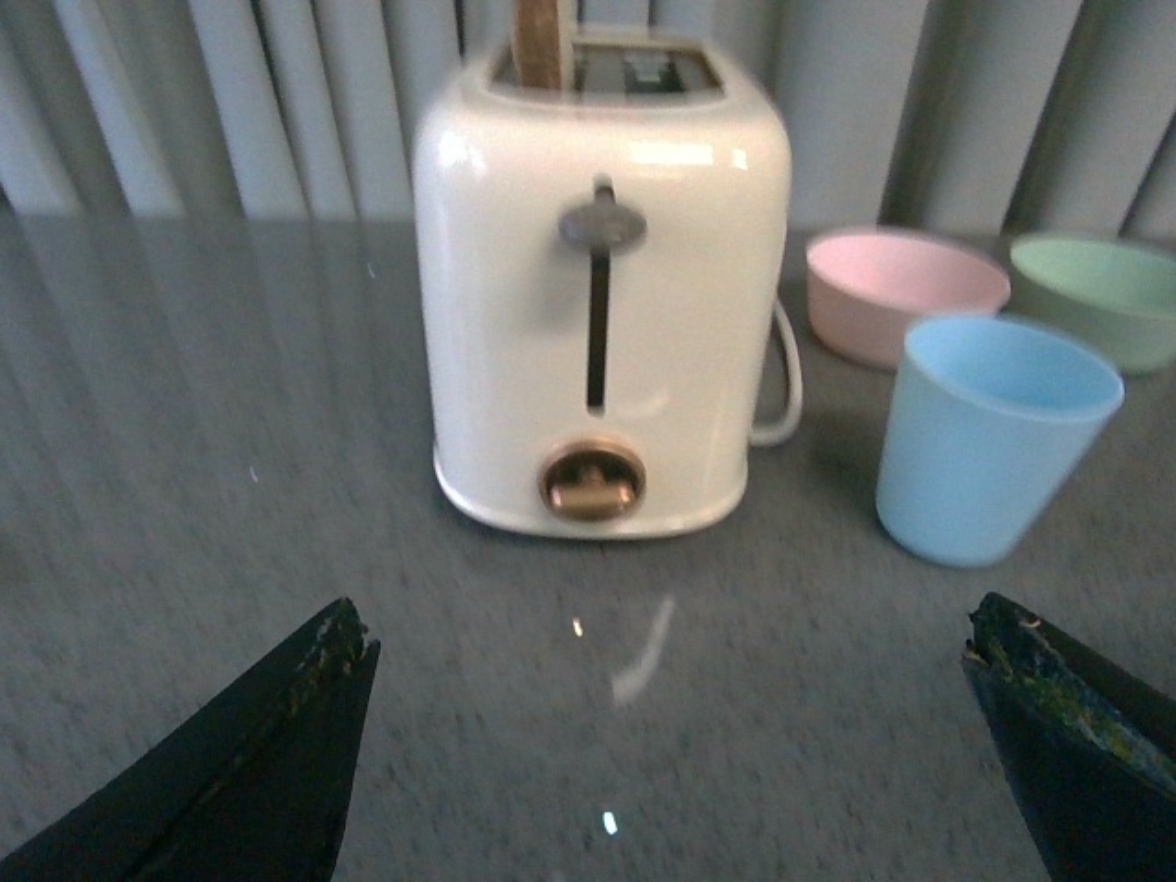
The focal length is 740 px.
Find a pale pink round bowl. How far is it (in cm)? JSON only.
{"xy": [879, 280], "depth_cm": 48.6}
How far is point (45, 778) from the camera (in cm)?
21.3
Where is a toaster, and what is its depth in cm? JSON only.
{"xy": [601, 219], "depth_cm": 18.8}
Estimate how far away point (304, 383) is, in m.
0.393
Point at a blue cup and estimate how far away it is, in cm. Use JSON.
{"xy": [952, 460], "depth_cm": 26.5}
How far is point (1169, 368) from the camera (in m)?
0.444
